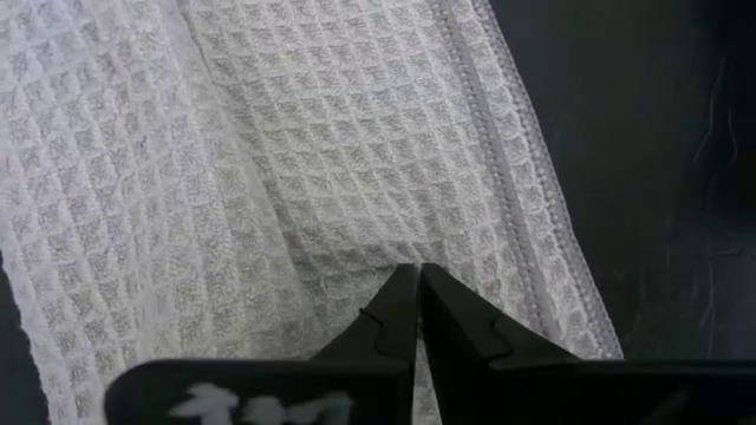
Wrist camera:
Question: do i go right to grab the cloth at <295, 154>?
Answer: No.

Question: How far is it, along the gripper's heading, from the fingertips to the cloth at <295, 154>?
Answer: 8 mm in the pointing direction.

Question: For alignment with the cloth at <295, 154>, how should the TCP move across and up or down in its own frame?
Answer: The gripper should go 33 mm left and 35 mm up.

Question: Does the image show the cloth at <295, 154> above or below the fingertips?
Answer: In the image, the cloth at <295, 154> is above the fingertips.

